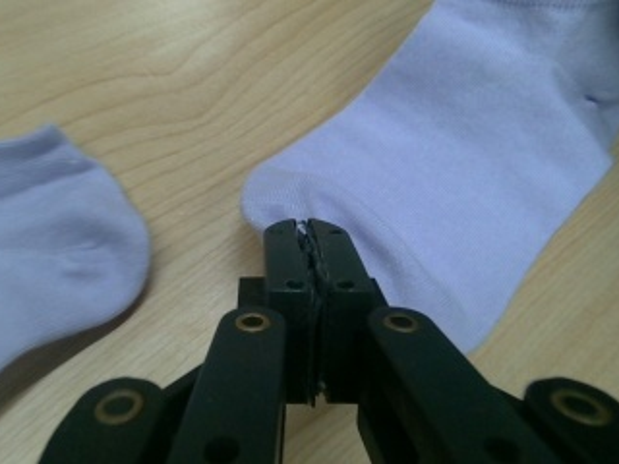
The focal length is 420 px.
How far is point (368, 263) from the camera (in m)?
0.111
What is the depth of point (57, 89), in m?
0.160
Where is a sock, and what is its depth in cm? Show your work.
Pixel: (451, 169)
Edges: (382, 72), (571, 210)
Size in the image = sqrt((571 - 382)^2 + (210 - 72)^2) = 234 px
Actual size ≈ 8.2 cm
Distance = focal length * actual size / size in the image = 420 * 8.2 / 234 = 14.7 cm
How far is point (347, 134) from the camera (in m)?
0.148
